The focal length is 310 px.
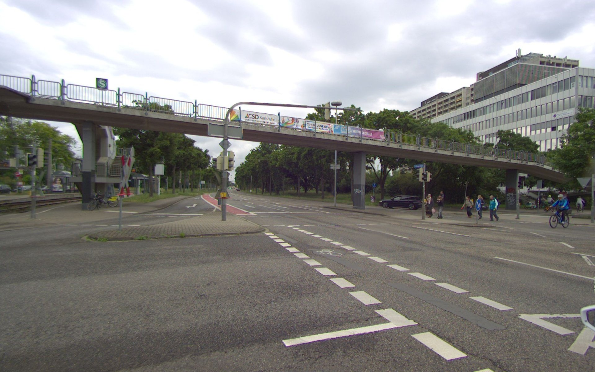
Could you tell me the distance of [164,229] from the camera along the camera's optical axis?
8745 mm

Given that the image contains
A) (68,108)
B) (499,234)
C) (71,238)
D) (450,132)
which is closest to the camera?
(71,238)

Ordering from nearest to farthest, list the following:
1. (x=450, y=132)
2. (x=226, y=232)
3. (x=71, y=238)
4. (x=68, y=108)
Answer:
(x=71, y=238), (x=226, y=232), (x=68, y=108), (x=450, y=132)

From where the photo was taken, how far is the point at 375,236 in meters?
8.94

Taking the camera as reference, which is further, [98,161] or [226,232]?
[98,161]

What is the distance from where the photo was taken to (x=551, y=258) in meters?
6.76

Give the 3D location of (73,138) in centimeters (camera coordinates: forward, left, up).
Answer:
(7747, 5737, 1221)

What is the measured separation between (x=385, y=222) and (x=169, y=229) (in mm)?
8746

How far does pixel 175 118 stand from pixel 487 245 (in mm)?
18396

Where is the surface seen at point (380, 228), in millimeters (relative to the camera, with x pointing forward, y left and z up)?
(10942, -2884, -1384)

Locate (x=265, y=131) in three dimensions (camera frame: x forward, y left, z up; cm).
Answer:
(2249, 250, 404)

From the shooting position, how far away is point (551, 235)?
426 inches

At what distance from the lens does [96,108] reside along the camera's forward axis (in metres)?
18.0

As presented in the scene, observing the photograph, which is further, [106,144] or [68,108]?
[106,144]

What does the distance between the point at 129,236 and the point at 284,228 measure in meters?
4.31

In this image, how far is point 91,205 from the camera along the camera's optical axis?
55.8ft

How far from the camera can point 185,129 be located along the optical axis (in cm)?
2156

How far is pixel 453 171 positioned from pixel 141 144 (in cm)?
3781

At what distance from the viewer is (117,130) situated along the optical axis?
101 feet

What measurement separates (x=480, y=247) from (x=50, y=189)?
1980 inches

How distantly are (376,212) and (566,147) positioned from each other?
17.5m

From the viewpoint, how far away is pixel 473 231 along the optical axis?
11.1 meters

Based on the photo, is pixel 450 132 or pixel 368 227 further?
pixel 450 132
